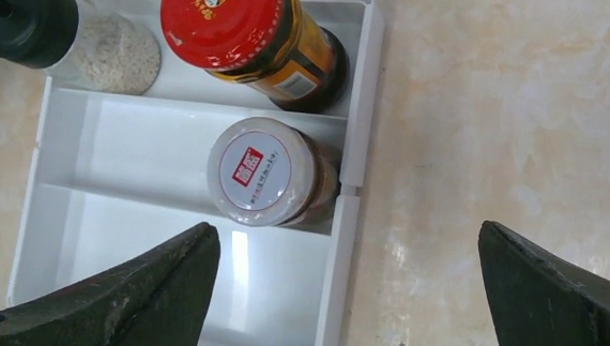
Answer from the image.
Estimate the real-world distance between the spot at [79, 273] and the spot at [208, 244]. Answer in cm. 33.9
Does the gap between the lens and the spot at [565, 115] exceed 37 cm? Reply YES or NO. NO.
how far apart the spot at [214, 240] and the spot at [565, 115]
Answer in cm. 25.6
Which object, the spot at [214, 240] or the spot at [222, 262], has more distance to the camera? spot at [222, 262]
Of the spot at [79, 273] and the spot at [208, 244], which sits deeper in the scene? spot at [79, 273]
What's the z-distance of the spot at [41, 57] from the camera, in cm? 32.7
